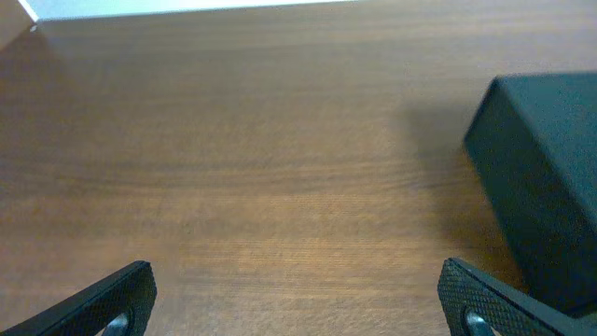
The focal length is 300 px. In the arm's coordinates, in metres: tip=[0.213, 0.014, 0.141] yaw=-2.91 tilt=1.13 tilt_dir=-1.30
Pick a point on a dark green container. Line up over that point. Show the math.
Dark green container: at (532, 135)
Going straight down, the gripper lands: below the image
Gap right in the image ≈ 0.167 m
Gap up in the image ≈ 0.125 m
Image right, in the arm's axes = (cos(yaw), sin(yaw)) = (cos(-2.91), sin(-2.91)) = (-0.973, -0.230)
Image up, in the arm's axes = (-sin(yaw), cos(yaw)) = (0.230, -0.973)
Move = gap right · image right + gap up · image up = 0.167 · (-0.973, -0.230) + 0.125 · (0.230, -0.973) = (-0.134, -0.160) m
Goal = tip + move = (0.213, 0.014) + (-0.134, -0.160) = (0.079, -0.146) m
Distance to move = √((-0.134)² + (-0.160)²) = 0.209 m
Already lined up (within 0.02 m)? 0.209 ≥ 0.02, so no
